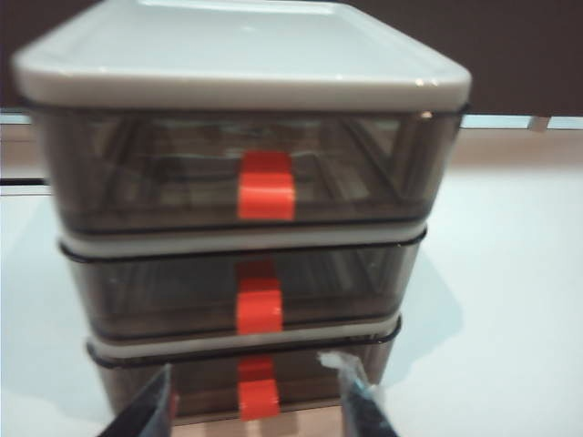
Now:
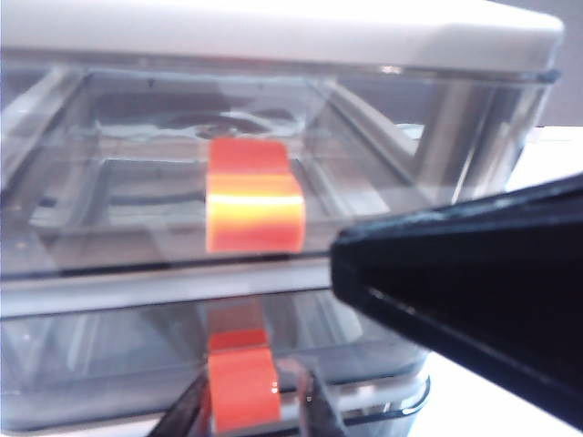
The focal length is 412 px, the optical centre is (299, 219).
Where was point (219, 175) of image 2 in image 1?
[246, 169]
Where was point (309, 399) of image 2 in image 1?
on the gripper
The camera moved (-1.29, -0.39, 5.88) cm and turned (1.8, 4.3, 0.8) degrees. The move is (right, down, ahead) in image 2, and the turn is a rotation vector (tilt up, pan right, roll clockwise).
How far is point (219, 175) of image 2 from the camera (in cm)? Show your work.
Match in image 1: (246, 169)
Lens distortion: small
Without the rotation = (246, 169) rotated by (-1.8, -4.3, -0.8) degrees = (214, 183)
Disparity in y = 183 - 175 = 8 px, too small to triangulate
Depth ≈ 6.8 cm
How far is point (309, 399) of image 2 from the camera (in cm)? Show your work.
Match in image 1: it moves with the camera, so can't triangulate
Depth ≈ 8.5 cm
